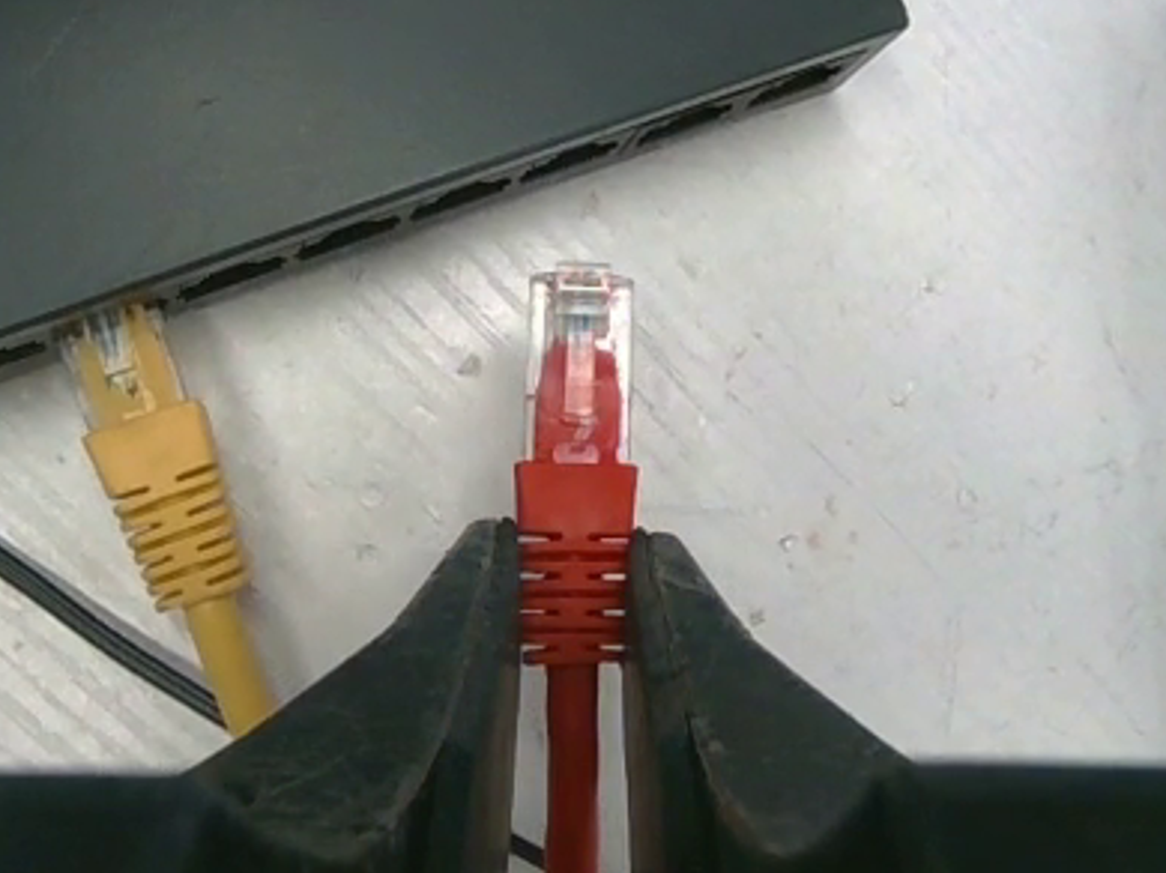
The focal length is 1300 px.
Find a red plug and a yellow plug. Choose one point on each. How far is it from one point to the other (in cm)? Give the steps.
Red plug: at (578, 402), depth ≈ 14.1 cm
Yellow plug: at (136, 396), depth ≈ 14.6 cm
Offset in the image plane ≈ 5.0 cm
Depth offset = 14.6 − 14.1 = 0.5 cm
Total distance = √(offset in the image plane² + depth offset²) = √(5.0² + 0.5²) = 5.0 cm
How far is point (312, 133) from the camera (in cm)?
14.5
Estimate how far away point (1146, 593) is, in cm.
18.6
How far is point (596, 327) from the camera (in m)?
0.143
